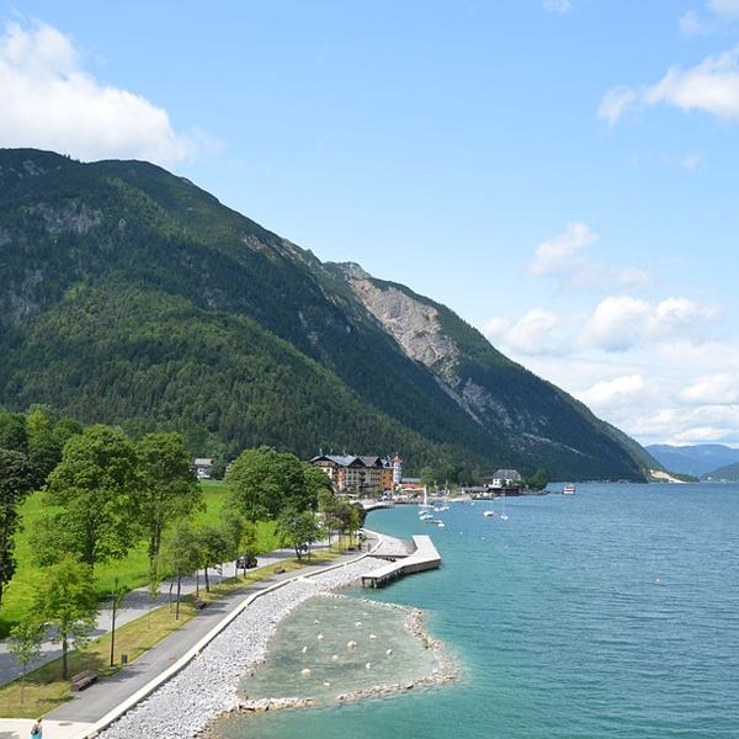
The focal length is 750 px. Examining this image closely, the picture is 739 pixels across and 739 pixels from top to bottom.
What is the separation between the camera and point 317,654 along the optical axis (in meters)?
67.2

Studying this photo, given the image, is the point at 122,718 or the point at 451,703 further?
the point at 451,703

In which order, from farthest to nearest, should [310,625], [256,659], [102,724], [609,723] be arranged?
[310,625], [256,659], [609,723], [102,724]

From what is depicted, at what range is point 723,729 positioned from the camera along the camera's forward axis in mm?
53156

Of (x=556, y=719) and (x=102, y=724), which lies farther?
(x=556, y=719)

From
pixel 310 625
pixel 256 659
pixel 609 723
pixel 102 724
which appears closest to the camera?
pixel 102 724

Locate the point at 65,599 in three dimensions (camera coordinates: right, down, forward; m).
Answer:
(-21.93, 16.59, 54.41)

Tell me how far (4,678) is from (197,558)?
26165mm

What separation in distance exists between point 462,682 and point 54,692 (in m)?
30.3

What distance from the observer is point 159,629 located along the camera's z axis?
68500 mm

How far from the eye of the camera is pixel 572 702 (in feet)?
189

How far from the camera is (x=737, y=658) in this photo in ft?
233

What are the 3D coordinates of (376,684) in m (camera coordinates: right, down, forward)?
(0.53, 24.39, 58.38)

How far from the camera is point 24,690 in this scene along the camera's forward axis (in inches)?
1945

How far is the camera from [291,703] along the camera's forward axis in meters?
53.2

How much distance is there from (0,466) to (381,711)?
3748cm

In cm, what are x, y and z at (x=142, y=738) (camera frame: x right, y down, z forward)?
(-1328, 2156, 4403)

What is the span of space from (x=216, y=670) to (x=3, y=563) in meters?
18.2

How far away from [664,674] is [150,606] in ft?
163

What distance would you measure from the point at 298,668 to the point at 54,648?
1999 centimetres

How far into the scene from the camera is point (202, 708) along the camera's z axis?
50.6 metres

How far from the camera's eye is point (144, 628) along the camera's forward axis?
68.3 metres
